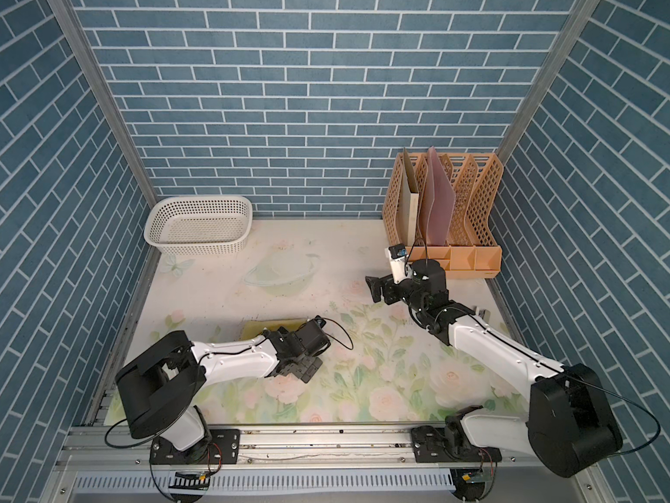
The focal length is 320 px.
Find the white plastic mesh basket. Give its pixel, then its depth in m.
(180, 226), 1.205 m
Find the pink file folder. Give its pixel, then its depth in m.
(438, 196), 0.937 m
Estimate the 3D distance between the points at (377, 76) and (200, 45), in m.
0.467
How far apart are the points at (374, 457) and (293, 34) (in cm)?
102.9
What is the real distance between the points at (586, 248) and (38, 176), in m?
1.237
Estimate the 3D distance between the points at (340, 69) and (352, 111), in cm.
12.8
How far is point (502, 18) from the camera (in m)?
0.772
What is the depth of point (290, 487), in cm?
70.6
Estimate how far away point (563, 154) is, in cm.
81.7
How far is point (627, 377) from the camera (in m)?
0.659
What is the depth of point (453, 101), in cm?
92.5
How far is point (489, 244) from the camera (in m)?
1.085
